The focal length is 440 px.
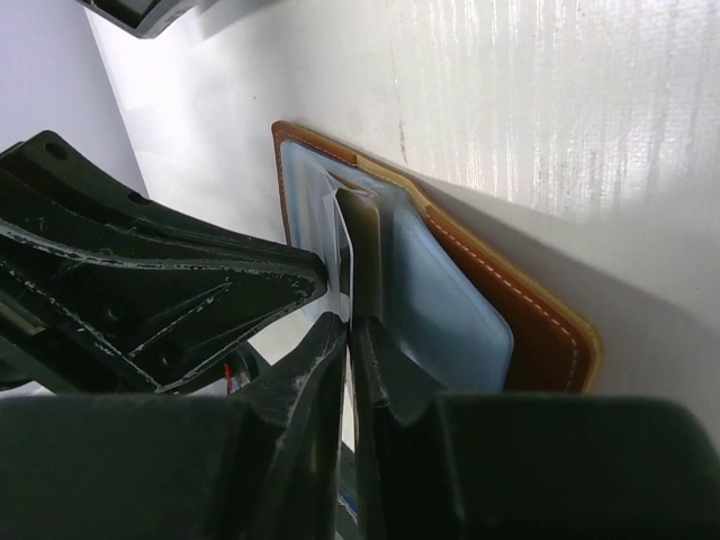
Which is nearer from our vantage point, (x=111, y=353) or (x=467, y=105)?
(x=467, y=105)

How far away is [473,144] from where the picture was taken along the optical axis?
111 millimetres

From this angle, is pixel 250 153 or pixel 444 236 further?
pixel 250 153

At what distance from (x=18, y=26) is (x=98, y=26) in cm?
14.6

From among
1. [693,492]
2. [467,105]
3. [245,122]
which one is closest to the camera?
[693,492]

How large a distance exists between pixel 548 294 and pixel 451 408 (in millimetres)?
80

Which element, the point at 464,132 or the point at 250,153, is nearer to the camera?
the point at 464,132

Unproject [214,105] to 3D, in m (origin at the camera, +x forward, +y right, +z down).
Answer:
(0.262, -0.085, -0.096)

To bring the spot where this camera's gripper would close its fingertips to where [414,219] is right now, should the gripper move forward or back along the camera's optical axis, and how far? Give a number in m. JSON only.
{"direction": "back", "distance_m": 0.021}

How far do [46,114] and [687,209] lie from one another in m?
0.724

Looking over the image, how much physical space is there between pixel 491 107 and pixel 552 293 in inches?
1.83

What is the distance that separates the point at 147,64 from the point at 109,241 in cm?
27.8

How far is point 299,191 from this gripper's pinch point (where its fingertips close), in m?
0.067

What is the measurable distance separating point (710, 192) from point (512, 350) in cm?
5.7

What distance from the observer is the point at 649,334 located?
8.9cm

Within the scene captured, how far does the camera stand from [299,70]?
16.8 centimetres

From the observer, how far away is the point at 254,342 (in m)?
0.387

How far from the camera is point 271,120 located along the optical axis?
204mm

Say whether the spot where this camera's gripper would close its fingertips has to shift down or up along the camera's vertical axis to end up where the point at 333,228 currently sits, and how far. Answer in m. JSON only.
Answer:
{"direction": "up", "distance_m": 0.033}

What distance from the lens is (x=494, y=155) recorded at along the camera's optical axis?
107 millimetres

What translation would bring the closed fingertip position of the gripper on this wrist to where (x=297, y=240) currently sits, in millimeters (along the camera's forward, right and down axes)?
(57, -25, -31)

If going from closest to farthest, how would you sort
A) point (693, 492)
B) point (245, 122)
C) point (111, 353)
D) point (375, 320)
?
1. point (693, 492)
2. point (375, 320)
3. point (111, 353)
4. point (245, 122)

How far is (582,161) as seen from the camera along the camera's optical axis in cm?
8.9

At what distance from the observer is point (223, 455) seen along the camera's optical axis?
3.2 centimetres

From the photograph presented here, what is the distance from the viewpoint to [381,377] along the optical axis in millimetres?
87

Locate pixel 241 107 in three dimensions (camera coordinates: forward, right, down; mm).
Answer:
(228, -60, -83)

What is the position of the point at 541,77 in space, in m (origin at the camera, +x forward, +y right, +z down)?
(0.090, 0.038, -0.039)
